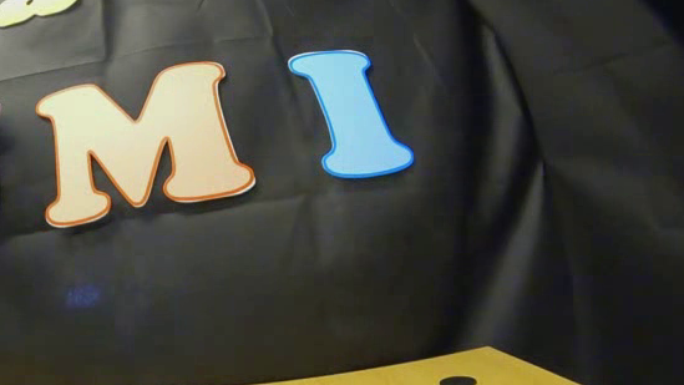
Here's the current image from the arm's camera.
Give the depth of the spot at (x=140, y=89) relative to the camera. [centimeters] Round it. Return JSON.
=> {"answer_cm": 64}
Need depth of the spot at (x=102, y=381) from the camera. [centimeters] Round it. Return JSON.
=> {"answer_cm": 51}
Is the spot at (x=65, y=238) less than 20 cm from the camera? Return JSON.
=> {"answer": false}
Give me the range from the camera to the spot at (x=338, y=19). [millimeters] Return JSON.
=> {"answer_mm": 803}
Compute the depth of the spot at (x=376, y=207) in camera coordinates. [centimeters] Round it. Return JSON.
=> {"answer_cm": 69}
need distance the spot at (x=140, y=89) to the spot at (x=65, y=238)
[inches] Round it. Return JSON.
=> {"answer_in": 13}
